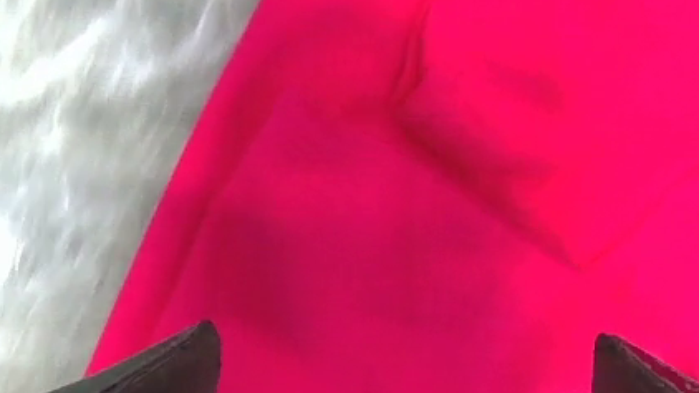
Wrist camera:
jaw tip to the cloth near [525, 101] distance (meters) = 0.11
